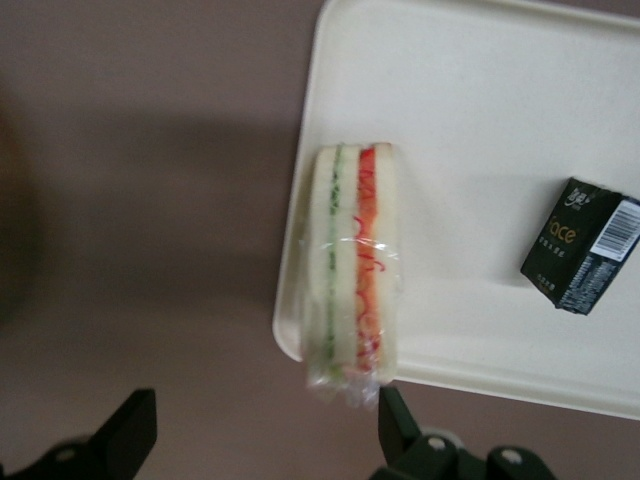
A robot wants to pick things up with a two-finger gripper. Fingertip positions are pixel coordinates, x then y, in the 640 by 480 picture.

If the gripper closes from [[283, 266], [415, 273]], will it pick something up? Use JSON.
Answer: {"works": true}

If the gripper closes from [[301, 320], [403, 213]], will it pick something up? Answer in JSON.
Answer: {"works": false, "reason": "finger_hits_object"}

